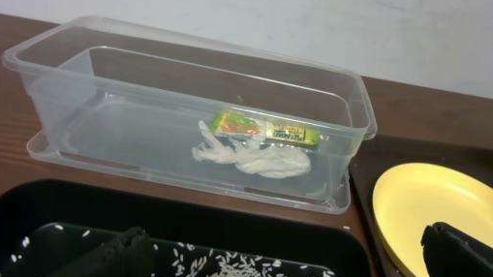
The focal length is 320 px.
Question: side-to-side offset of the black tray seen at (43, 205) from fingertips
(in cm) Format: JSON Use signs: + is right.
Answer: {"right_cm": -18.3}

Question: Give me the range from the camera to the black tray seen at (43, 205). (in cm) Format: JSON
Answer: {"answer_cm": 23.6}

